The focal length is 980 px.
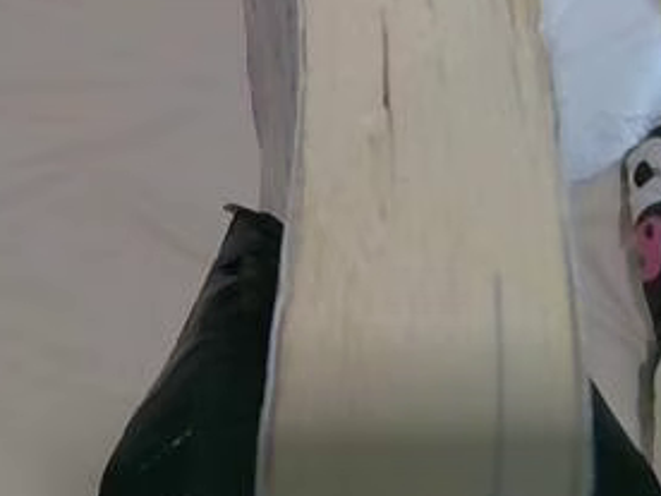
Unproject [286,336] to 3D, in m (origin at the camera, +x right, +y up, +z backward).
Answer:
(-0.003, -0.006, -0.064)

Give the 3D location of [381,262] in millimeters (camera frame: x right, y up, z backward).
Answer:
(3, -1, -66)

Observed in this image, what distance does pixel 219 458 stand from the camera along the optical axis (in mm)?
67

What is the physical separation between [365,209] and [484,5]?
22 mm

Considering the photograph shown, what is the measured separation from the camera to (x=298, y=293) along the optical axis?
0.07m

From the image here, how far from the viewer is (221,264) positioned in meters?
0.10

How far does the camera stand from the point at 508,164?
2.78 inches

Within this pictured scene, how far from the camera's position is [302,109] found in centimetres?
7.2

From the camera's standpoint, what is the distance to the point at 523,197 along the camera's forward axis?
7.0cm

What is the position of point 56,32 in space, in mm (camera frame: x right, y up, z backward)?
(-223, 175, -770)

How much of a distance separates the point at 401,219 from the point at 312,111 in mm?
10

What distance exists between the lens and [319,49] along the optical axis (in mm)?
73

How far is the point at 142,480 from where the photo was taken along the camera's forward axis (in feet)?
0.23

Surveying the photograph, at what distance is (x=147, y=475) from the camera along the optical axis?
0.07 metres
